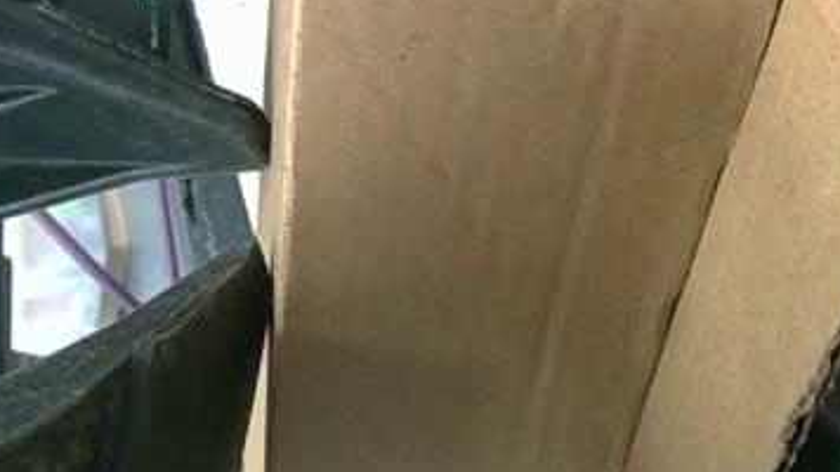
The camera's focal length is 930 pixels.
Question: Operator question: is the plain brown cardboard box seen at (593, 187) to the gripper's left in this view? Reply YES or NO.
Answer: NO

